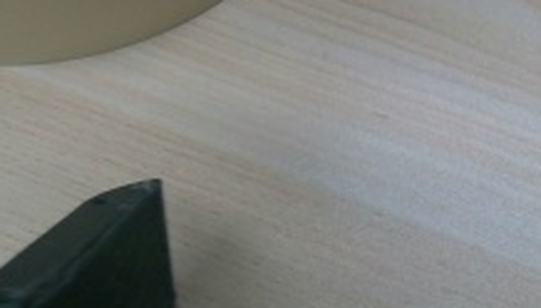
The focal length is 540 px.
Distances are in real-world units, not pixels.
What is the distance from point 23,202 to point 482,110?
0.314 ft

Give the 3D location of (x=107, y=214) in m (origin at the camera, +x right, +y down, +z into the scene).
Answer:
(-0.021, 0.008, 0.076)

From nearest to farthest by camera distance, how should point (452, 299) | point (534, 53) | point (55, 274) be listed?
point (55, 274) → point (452, 299) → point (534, 53)

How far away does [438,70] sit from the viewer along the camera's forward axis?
0.384 feet

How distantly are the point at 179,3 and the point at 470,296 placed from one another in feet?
0.296

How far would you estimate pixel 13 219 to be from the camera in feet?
0.376

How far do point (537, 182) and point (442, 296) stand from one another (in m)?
0.031

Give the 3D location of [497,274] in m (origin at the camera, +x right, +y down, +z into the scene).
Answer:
(0.041, 0.022, 0.093)

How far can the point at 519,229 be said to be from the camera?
0.316 ft

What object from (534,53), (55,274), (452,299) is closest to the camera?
(55,274)

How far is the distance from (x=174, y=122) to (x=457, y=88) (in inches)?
2.43

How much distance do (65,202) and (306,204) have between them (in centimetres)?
4.8

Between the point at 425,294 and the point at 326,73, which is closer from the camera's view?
the point at 425,294

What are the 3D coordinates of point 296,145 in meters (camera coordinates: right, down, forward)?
(0.006, -0.002, 0.113)

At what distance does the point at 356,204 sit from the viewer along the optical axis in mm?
104

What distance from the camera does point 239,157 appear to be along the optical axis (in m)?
0.114

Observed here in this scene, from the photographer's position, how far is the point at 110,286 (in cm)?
7.2

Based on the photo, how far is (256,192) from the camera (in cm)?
10.9

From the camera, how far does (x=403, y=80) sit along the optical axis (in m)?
0.117

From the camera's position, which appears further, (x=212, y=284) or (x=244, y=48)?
(x=244, y=48)

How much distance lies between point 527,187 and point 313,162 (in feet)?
0.141

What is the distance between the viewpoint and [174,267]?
10.4 centimetres

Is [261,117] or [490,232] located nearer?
[490,232]
